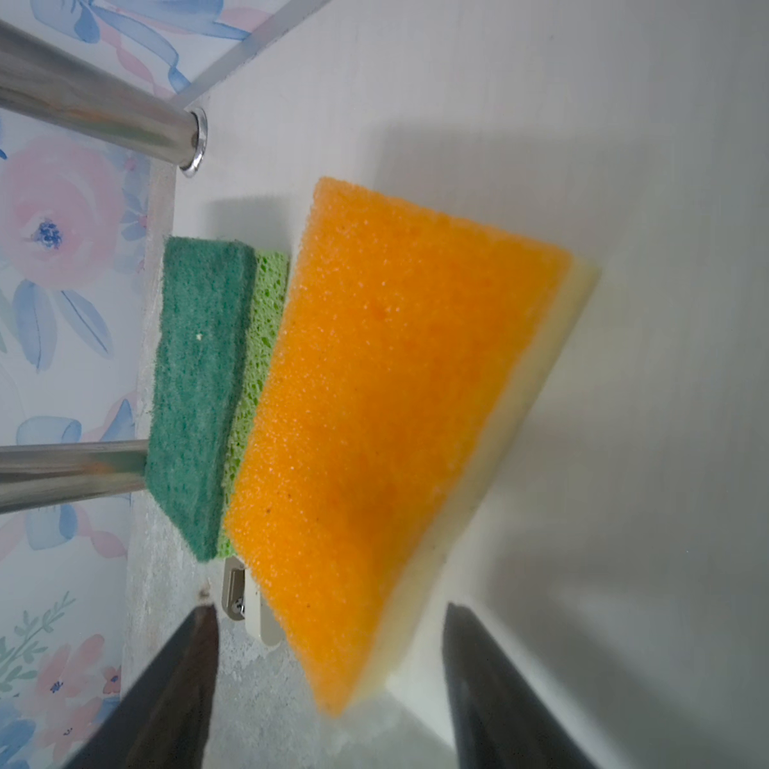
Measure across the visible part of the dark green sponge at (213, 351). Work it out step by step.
Real span ≈ 11.4 cm
Edge pixels: (184, 538), (230, 242)
Span in pixels = √((230 - 184)² + (538 - 242)²) = 300 px
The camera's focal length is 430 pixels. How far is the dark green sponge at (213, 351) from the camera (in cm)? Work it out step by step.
Distance from the camera = focal length · real span / span in pixels = 430 · 11.4 / 300 = 16.3 cm
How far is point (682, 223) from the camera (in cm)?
7.6
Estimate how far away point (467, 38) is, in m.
0.107
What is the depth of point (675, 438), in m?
0.076
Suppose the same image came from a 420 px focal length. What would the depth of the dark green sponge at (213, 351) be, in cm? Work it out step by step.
Distance from the camera = focal length · real span / span in pixels = 420 · 11.4 / 300 = 16.0 cm
